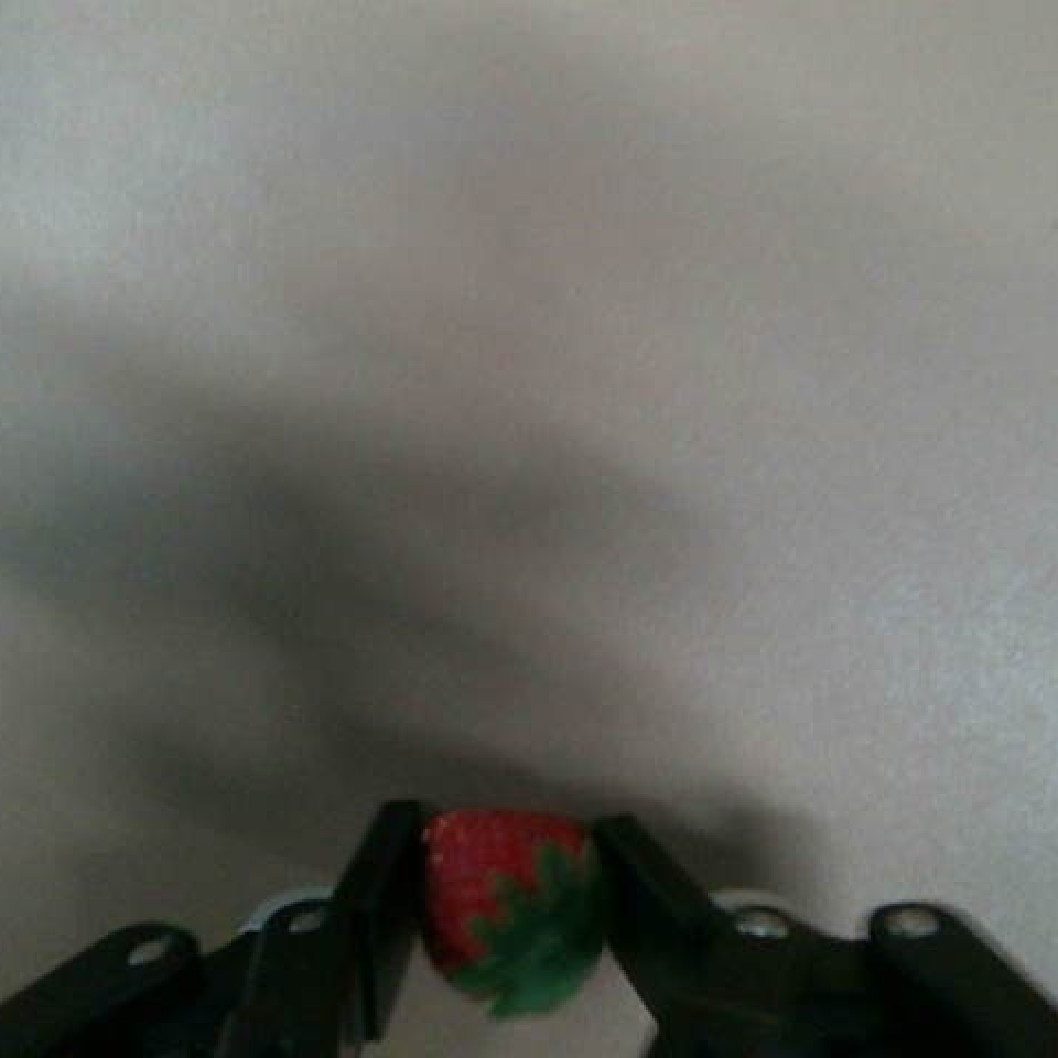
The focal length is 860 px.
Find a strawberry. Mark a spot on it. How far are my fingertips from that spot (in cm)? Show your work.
Where the fingertips would meet: pixel (515, 843), depth ≈ 16.4 cm
Strawberry: pixel (505, 909), depth ≈ 12.6 cm
Ahead = object depth - fingertip depth = 12.6 - 16.4 = -3.8 cm
Right of the fingertips ≈ 0.1 cm
Down from the fingertips ≈ -0.4 cm
Total distance = √(ahead² + right² + down²) = √((-3.8)² + 0.1² + (-0.4)²) = 3.8 cm
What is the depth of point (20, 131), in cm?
17.5
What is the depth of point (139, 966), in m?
0.10
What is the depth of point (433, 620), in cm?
15.5
